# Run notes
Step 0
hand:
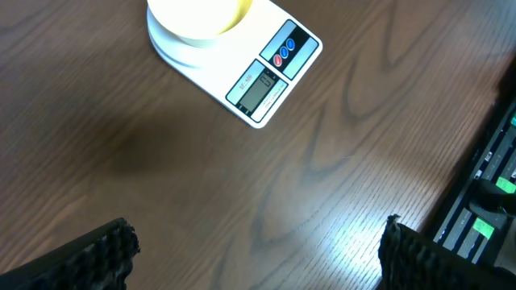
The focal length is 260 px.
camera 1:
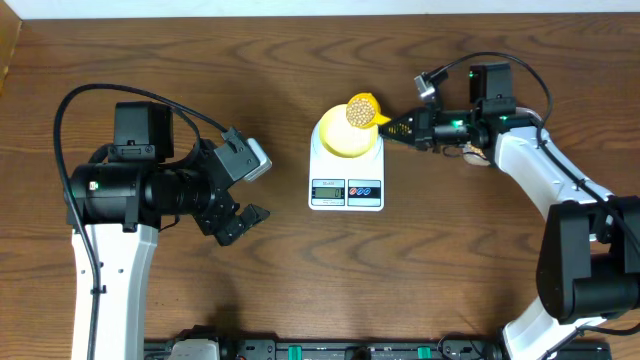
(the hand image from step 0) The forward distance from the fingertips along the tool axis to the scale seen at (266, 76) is 11.0 inches.
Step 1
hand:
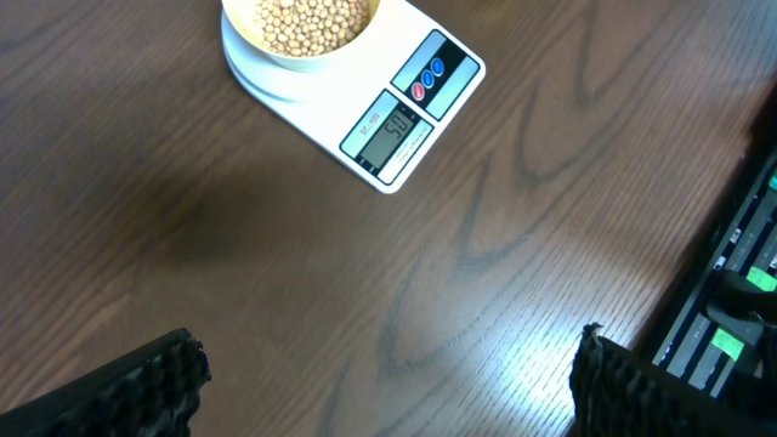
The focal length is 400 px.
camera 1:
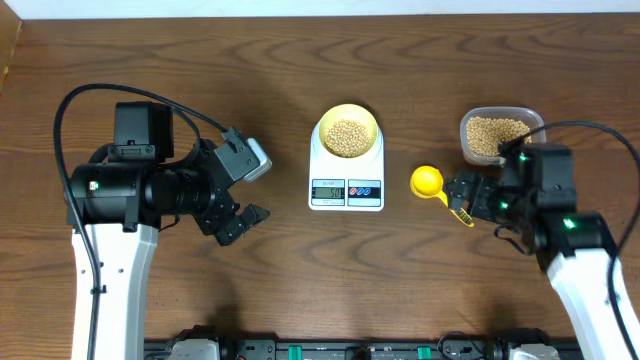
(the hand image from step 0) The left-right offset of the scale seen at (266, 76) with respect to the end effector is 0.3 inches right.
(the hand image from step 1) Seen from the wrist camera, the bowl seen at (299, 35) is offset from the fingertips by 2.9 inches left.
